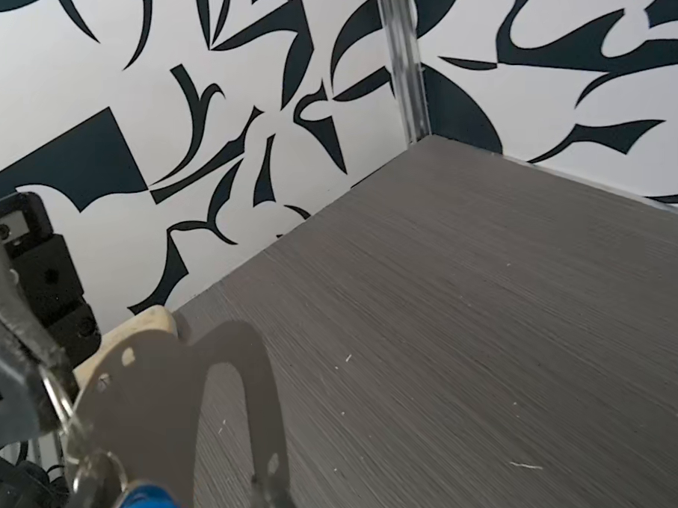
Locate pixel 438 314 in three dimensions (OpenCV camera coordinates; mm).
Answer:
(101, 63, 641)

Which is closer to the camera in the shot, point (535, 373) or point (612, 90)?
point (535, 373)

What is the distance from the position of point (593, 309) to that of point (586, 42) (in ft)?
0.960

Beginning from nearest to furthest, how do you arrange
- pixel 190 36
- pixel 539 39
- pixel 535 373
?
pixel 535 373 < pixel 190 36 < pixel 539 39

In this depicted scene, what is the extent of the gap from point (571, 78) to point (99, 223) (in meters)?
0.644

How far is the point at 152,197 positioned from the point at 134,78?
6.72 inches

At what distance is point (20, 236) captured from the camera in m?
0.171

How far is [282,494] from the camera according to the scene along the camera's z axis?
0.090 m

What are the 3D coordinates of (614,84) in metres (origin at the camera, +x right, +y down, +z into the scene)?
(0.298, -0.187, 0.690)

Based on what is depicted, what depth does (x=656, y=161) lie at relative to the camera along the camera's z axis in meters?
0.708

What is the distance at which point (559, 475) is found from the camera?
0.498 metres

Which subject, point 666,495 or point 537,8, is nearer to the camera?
point 666,495

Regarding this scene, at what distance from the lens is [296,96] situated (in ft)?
2.650

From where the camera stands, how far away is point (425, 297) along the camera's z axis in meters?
0.662

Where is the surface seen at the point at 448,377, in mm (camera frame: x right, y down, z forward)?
(100, 116, 579)

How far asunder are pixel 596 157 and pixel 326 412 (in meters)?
0.468

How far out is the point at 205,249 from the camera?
81.3cm

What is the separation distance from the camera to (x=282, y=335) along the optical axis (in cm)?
65.9

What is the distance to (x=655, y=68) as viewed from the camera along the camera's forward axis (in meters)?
0.649

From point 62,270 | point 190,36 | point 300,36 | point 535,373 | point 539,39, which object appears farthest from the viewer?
point 300,36

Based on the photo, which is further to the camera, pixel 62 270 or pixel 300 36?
pixel 300 36

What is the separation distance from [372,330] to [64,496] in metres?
0.375
